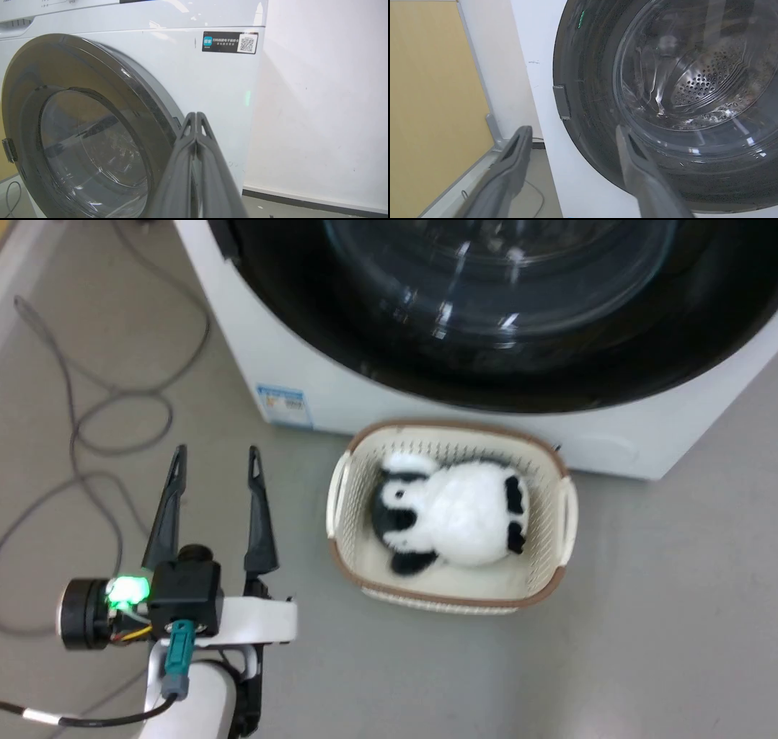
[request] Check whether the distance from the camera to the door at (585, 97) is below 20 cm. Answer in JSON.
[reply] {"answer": false}
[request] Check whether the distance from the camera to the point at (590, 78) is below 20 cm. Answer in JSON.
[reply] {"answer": false}
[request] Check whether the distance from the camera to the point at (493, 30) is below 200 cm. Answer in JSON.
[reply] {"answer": true}
